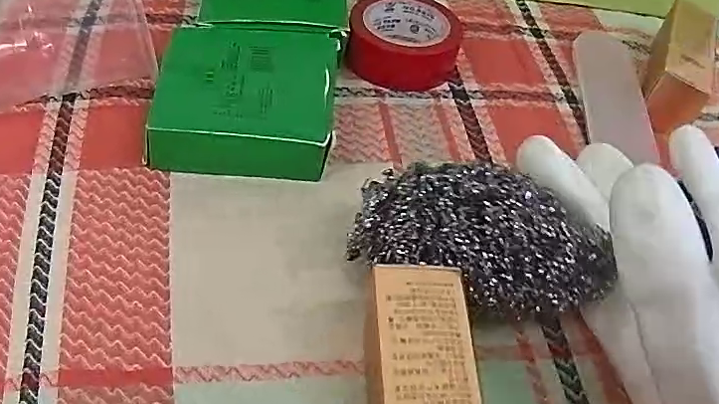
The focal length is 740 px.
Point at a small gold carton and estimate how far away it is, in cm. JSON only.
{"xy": [678, 70], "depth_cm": 29.6}
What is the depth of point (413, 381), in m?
0.17
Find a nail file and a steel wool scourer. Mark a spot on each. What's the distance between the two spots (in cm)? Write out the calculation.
Nail file: pixel (612, 89), depth ≈ 30.8 cm
Steel wool scourer: pixel (482, 239), depth ≈ 20.2 cm
Gap across the image ≈ 9.1 cm
Depth gap = 30.8 - 20.2 = 10.6 cm
Total distance = √(gap across the image² + depth gap²) = √(9.1² + 10.6²) = 14.0 cm
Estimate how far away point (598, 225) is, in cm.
21.5
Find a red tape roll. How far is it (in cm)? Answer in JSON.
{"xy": [407, 40], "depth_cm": 27.9}
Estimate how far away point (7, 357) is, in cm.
17.9
